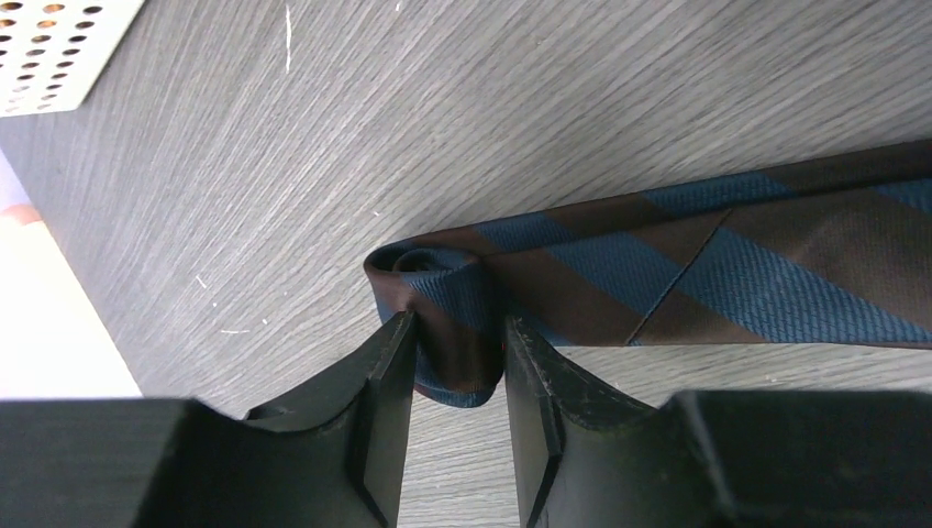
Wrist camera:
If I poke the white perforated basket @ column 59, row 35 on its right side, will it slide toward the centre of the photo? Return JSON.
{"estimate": "no"}
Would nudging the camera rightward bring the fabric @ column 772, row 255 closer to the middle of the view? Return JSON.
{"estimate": "yes"}
